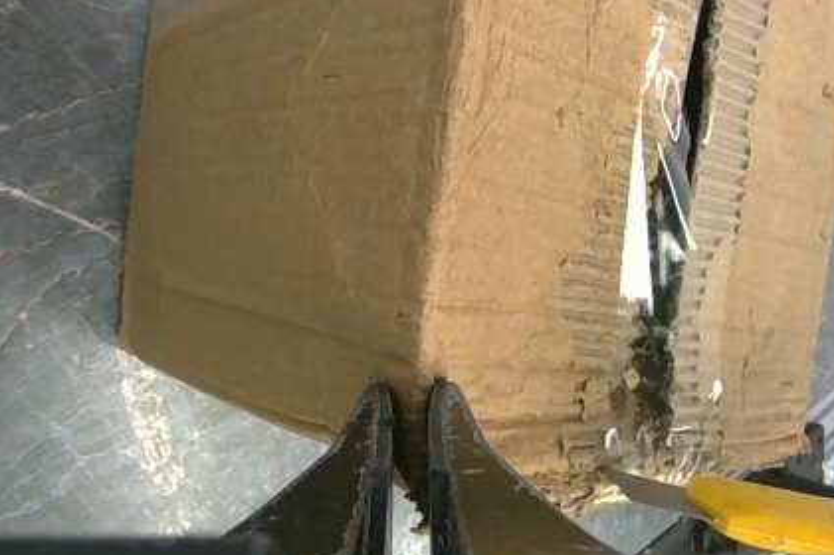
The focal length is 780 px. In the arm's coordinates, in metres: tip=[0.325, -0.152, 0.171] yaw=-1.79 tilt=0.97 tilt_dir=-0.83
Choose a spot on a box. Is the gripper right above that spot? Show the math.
Box: at (424, 30)
Spot straight below the gripper: (196, 336)
Error right in the picture ≈ 0.000 m
Error up in the picture ≈ 0.068 m
Picture right, in the arm's axes = (cos(yaw), sin(yaw)) = (cos(-1.79), sin(-1.79)) = (-0.217, -0.976)
Picture up, in the arm's axes = (-sin(yaw), cos(yaw)) = (0.976, -0.217)
Move = error right × picture right + error up × picture up = 0.000 × (-0.217, -0.976) + 0.068 × (0.976, -0.217) = (0.066, -0.015) m
Goal = tip + move = (0.325, -0.152) + (0.066, -0.015) = (0.391, -0.167) m
Length of the move = √(0.066² + (-0.015)²) = 0.068 m
Lined up (within 0.02 m)? 0.068 ≥ 0.02, so no
